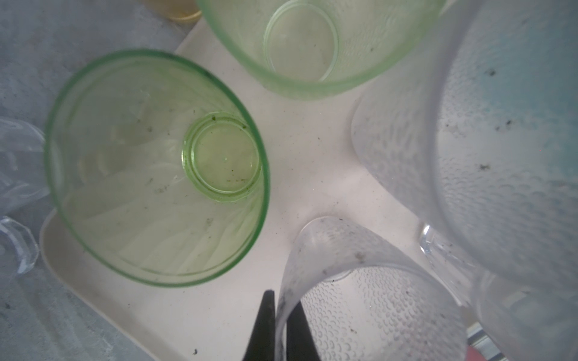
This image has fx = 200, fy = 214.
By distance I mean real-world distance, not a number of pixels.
Work out how far the spot at pixel 327,22 is from the spot at pixel 494,327.
17.1 cm.

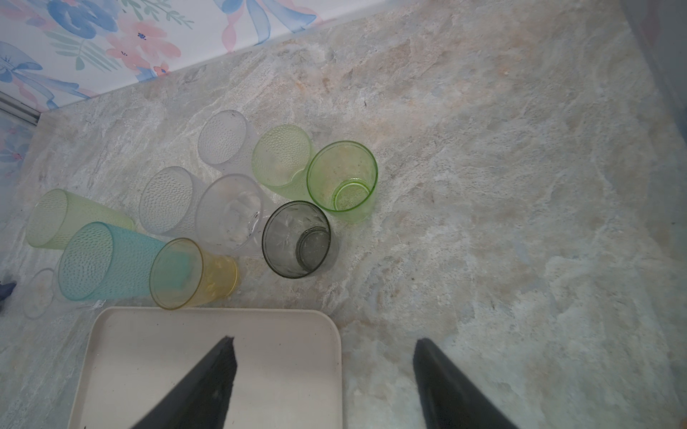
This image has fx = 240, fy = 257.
Work out how far the spot at pixel 109,99 is from the spot at pixel 322,354.
67.0 cm.

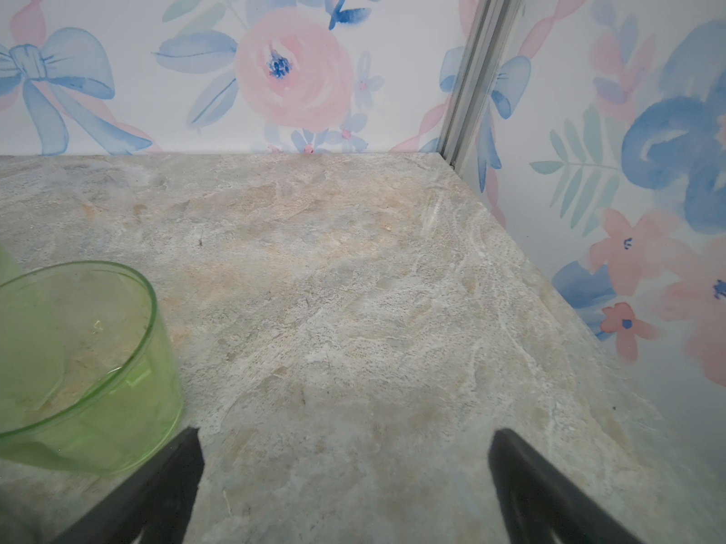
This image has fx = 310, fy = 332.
Work out how far the spot at pixel 266,34 is from the spot at pixel 172,115.
14.5 cm.

